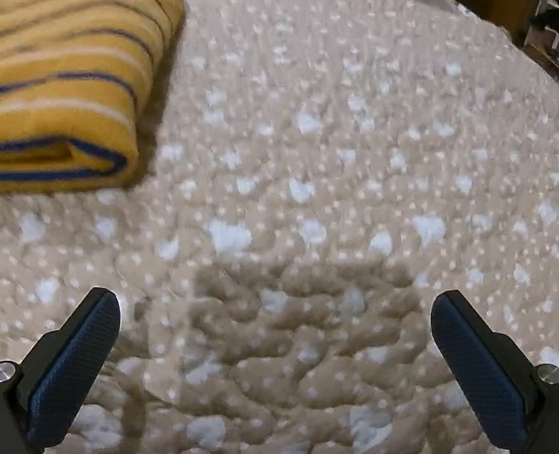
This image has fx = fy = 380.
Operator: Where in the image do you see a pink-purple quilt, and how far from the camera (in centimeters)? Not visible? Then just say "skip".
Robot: skip
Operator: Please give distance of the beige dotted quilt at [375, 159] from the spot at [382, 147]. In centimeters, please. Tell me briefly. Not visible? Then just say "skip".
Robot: Somewhere around 1.5 cm.
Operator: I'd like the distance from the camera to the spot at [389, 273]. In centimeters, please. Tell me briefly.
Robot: About 16.5 cm.
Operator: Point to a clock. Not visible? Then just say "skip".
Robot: skip
